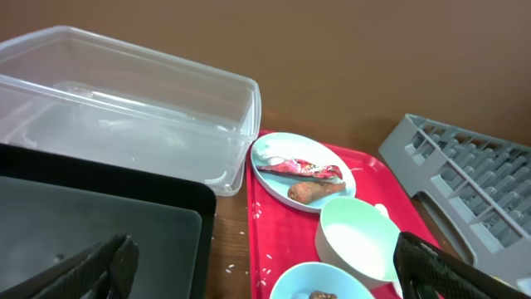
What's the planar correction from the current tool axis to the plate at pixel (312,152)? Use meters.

right: 0.088 m, then down: 0.157 m

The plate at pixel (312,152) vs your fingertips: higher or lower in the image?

higher

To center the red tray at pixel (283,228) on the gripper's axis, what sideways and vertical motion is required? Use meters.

right: 0.024 m, then down: 0.177 m

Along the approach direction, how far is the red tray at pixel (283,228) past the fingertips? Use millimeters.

203 mm

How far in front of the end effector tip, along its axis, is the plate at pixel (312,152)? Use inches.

15.3 in

